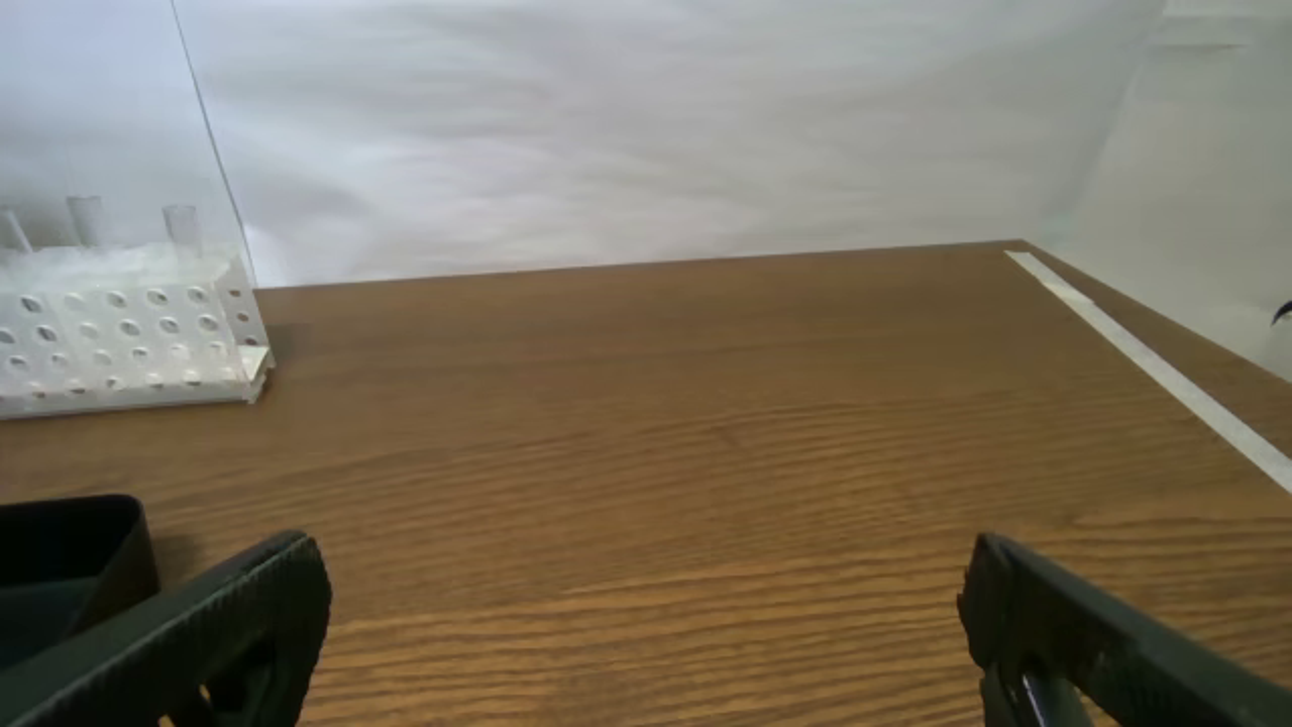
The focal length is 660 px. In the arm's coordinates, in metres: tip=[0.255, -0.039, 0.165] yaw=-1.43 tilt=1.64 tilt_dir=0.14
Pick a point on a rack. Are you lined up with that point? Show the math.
Rack: pixel (122, 334)
Going straight down, the gripper lands: below the picture
Error right in the picture: about -0.339 m
Error up in the picture: about 0.267 m
Picture right, in the arm's axes = (cos(yaw), sin(yaw)) = (cos(-1.43), sin(-1.43)) = (0.140, -0.990)
Picture up, in the arm's axes = (-sin(yaw), cos(yaw)) = (0.990, 0.140)
Move = error right * picture right + error up * picture up = -0.339 * (0.140, -0.990) + 0.267 * (0.990, 0.140) = (0.217, 0.373) m
New position = tip + move = (0.255, -0.039) + (0.217, 0.373) = (0.472, 0.334) m
Length of the move = sqrt(0.217^2 + 0.373^2) = 0.432 m
Lined up (within 0.02 m)? 0.432 >= 0.02, so no
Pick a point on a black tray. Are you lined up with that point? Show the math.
Black tray: pixel (61, 550)
Going straight down, the gripper lands: below the picture
Error right in the picture: about -0.275 m
Error up in the picture: about 0.130 m
Picture right, in the arm's axes = (cos(yaw), sin(yaw)) = (cos(-1.43), sin(-1.43)) = (0.140, -0.990)
Picture up, in the arm's axes = (-sin(yaw), cos(yaw)) = (0.990, 0.140)
Move = error right * picture right + error up * picture up = -0.275 * (0.140, -0.990) + 0.130 * (0.990, 0.140) = (0.090, 0.290) m
New position = tip + move = (0.255, -0.039) + (0.090, 0.290) = (0.345, 0.251) m
Length of the move = sqrt(0.090^2 + 0.290^2) = 0.304 m
Lined up (within 0.02 m)? 0.304 >= 0.02, so no
